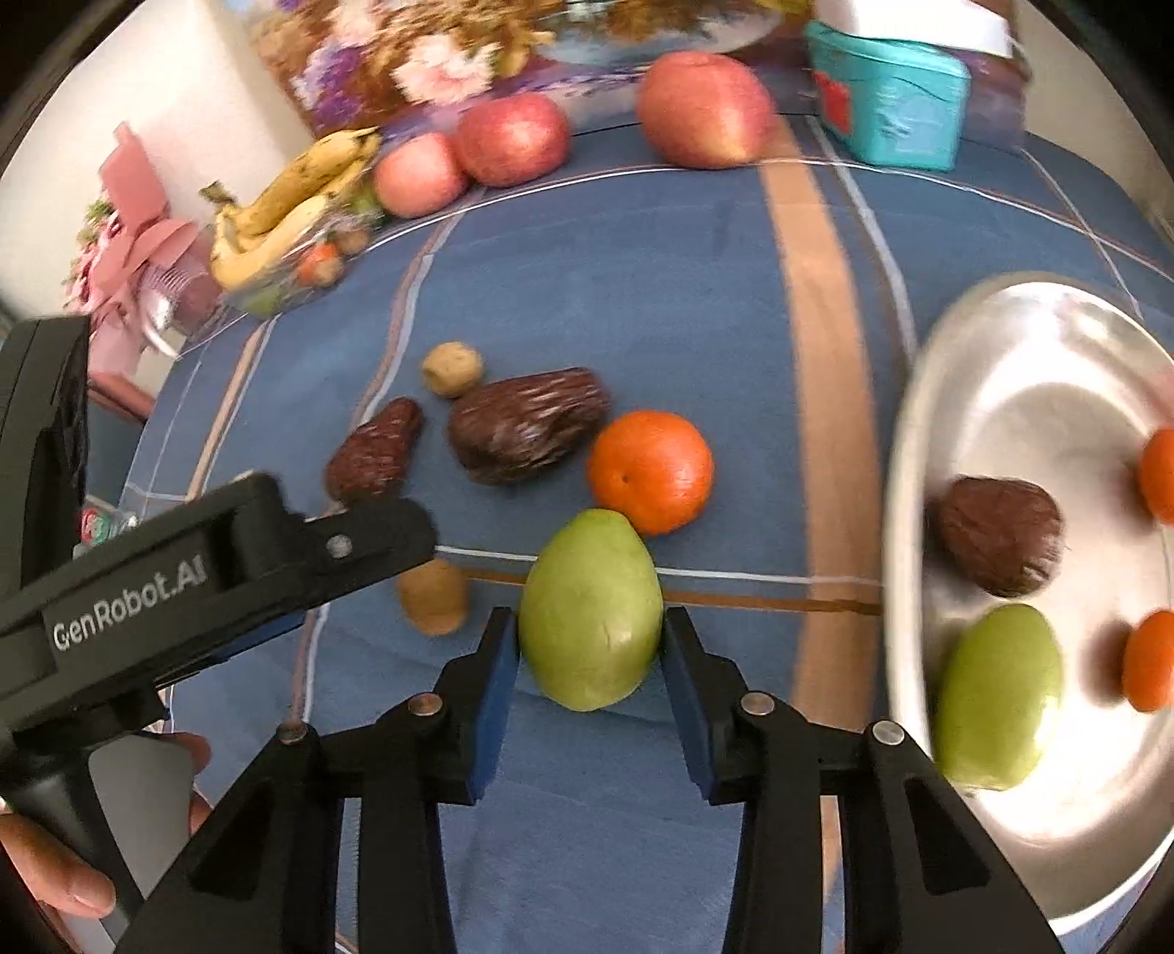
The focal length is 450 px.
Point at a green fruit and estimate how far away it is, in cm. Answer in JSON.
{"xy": [593, 607], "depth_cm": 10.2}
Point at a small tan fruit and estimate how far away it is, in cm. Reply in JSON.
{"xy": [434, 591], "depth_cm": 13.5}
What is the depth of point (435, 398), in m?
0.186
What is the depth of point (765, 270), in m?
0.145
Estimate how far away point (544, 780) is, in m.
0.120
